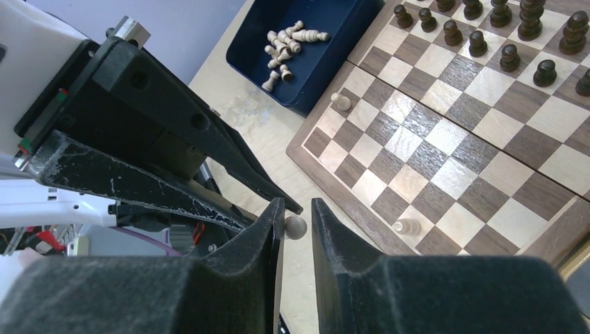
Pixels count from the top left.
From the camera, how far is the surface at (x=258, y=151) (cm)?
About 47.8 cm.

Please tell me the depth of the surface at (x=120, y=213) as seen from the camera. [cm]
Estimated at 38.7 cm.

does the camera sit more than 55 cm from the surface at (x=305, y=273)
No.

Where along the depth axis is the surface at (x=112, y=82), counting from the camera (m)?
Its depth is about 0.119 m.

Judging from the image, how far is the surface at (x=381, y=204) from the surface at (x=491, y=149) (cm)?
Best guess: 11.4 cm.

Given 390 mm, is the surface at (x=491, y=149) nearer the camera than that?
Yes.

